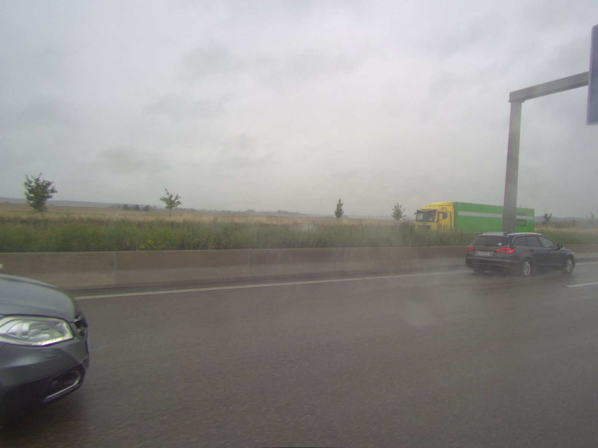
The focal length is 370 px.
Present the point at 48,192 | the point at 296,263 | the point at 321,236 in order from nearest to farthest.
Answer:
the point at 296,263, the point at 321,236, the point at 48,192

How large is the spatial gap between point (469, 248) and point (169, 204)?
2953 cm

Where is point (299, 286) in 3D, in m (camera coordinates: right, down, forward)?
(0.01, 1.38, 8.41)

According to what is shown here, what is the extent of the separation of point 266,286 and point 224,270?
2.07 m

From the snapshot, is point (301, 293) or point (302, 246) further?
point (302, 246)

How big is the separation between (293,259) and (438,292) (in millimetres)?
4574

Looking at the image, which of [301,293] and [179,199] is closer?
[301,293]

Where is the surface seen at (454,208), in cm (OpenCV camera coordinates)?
(1461, -138, 3437)

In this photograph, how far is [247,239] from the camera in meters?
11.2

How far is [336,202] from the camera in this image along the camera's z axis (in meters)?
44.3

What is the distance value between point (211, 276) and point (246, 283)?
4.50 ft

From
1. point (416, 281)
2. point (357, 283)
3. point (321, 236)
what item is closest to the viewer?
point (357, 283)

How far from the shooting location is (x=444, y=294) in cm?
1114

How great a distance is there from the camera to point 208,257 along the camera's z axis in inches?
402

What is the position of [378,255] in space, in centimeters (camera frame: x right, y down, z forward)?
(290, 109, 1333)

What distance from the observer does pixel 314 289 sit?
838 cm

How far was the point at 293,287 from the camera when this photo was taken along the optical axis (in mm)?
8246

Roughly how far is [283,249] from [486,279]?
5.92 m

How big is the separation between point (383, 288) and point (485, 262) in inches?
176

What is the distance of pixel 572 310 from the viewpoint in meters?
6.61

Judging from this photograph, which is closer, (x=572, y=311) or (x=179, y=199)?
(x=572, y=311)

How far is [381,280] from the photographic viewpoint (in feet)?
31.3

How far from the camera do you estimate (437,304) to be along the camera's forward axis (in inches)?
441
